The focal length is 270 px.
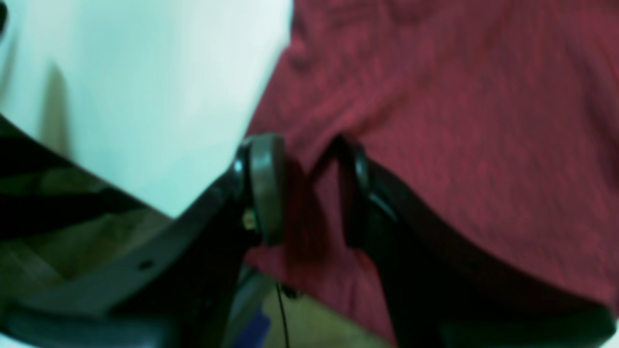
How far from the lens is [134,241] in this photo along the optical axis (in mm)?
1003

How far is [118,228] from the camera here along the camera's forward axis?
3.317 ft

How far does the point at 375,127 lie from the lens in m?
0.14

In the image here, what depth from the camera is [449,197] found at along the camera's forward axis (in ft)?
0.44
